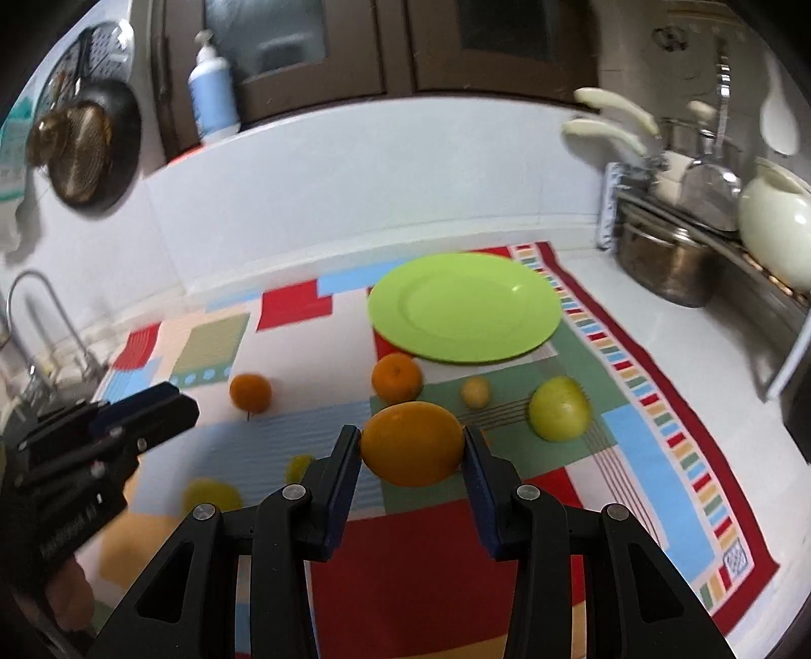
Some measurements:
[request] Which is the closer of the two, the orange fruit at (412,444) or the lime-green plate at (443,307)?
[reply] The orange fruit.
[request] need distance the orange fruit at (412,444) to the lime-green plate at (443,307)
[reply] Around 26.8 cm.
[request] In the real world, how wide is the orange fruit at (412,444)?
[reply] Around 3.7 cm.
